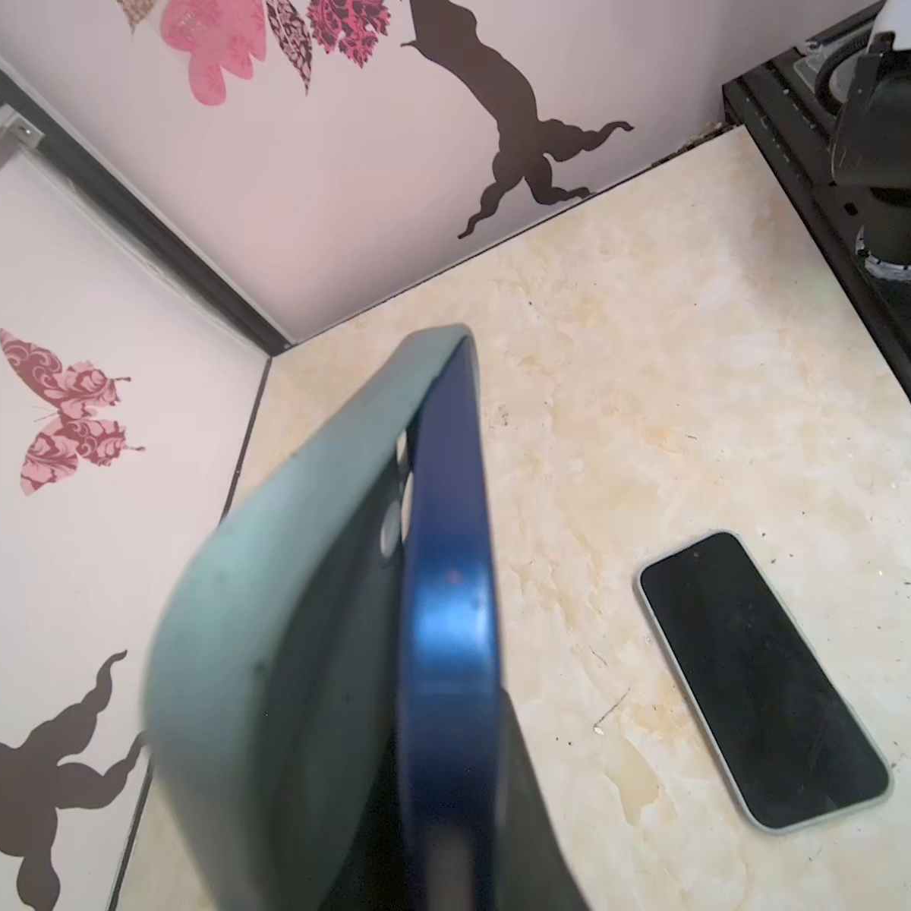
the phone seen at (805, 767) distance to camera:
27.0 cm.
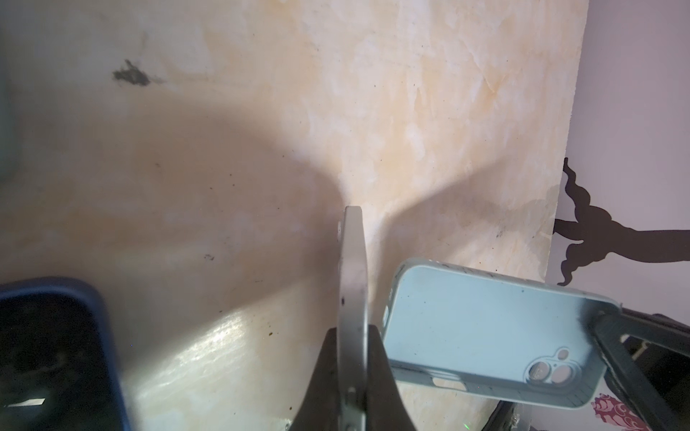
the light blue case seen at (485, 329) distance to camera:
15.1 cm.
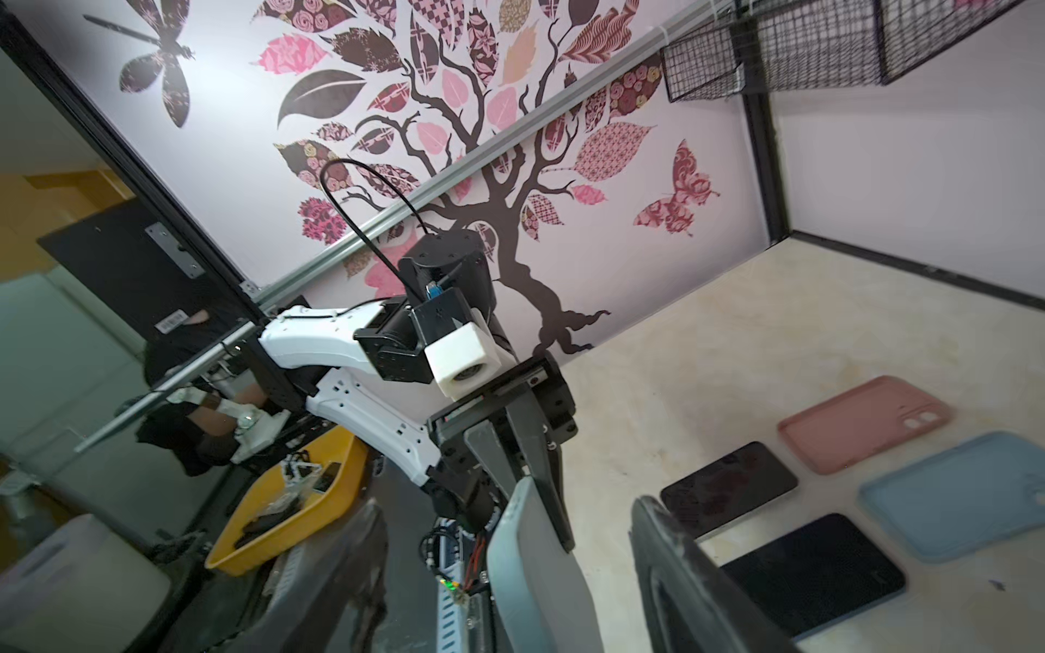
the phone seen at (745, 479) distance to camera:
44.2 cm.
